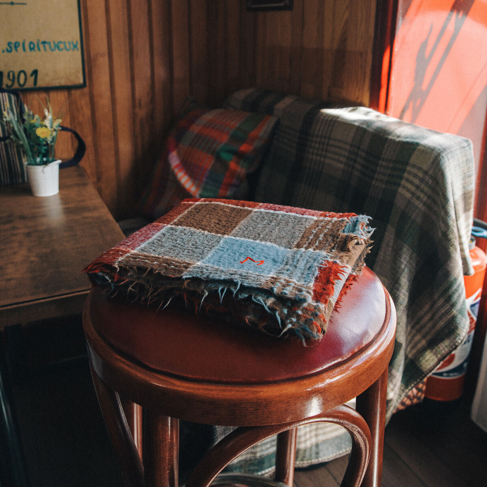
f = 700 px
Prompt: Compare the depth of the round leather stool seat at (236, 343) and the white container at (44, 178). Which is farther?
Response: The white container.

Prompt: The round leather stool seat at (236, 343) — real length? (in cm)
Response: 32.7 centimeters.

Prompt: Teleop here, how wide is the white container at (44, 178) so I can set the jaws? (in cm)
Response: 7.5 centimeters.

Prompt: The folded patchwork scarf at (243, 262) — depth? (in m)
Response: 0.877 meters.

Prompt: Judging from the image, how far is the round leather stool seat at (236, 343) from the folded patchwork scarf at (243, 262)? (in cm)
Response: 10.9 centimeters.

